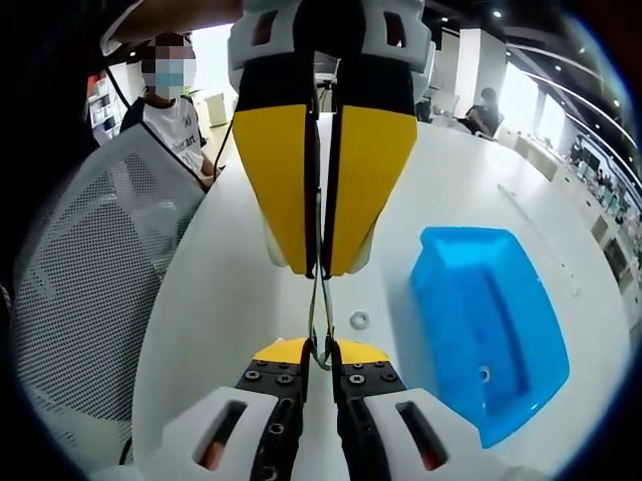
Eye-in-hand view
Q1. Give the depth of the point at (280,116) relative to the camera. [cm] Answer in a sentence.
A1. It's roughly 4.8 cm from the lens.

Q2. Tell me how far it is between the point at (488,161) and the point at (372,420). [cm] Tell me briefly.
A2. Roughly 66.4 cm.

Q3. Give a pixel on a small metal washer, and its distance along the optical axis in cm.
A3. (358,319), 16.0 cm

